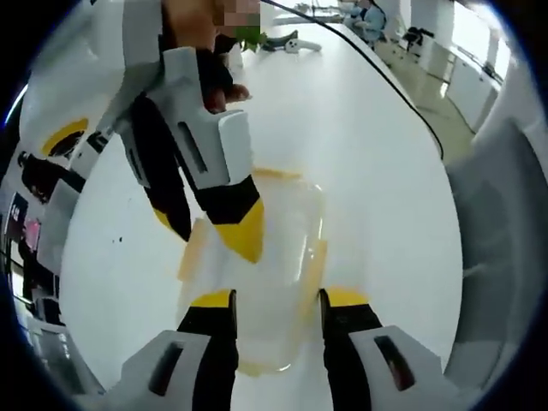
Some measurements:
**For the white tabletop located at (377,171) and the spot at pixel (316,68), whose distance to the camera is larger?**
spot at pixel (316,68)

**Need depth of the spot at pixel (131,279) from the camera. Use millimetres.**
221

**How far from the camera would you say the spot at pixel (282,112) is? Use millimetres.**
320

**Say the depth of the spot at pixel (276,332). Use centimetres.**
16.6

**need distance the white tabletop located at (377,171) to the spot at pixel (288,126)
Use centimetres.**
16.8

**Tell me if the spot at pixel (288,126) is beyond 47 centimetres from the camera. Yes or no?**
No

